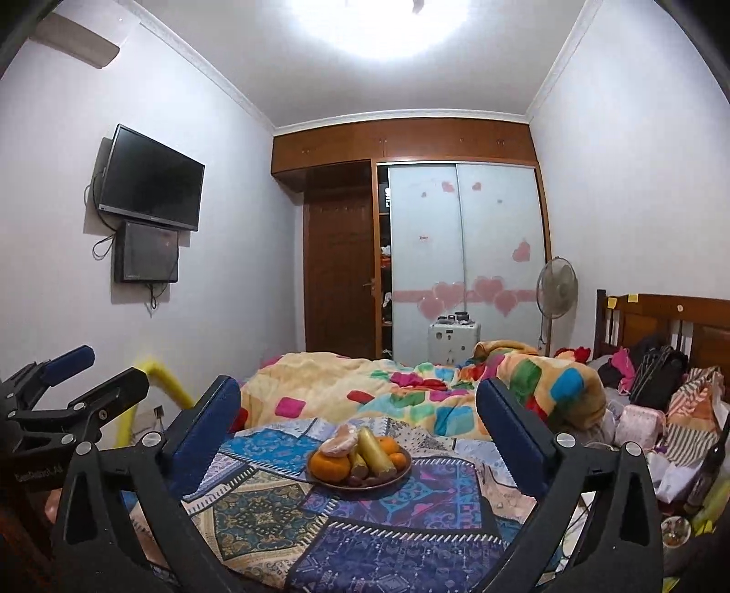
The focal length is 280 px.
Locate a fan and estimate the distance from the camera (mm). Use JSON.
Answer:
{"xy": [557, 285], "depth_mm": 1570}

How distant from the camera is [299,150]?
2.474 meters

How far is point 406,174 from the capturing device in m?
2.322

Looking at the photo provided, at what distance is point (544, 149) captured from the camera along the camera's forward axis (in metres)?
1.807

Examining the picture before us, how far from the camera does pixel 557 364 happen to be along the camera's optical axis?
2.156 feet

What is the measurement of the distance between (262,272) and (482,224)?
199.4cm

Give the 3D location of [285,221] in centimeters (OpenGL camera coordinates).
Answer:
(-77.7, 89.0, -294.6)

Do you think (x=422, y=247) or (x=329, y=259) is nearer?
(x=422, y=247)

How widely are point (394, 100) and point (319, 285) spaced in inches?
82.70

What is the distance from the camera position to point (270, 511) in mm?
332

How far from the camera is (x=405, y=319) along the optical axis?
92.79 inches

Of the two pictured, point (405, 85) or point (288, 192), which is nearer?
point (405, 85)

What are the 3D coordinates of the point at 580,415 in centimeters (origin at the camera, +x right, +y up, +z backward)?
(65.8, -33.4, -58.4)

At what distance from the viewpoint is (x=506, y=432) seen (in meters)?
0.085

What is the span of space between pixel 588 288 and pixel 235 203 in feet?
8.855

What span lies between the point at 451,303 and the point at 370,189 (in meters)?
1.575

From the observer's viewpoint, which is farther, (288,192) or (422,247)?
(288,192)

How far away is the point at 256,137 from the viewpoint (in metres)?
2.194
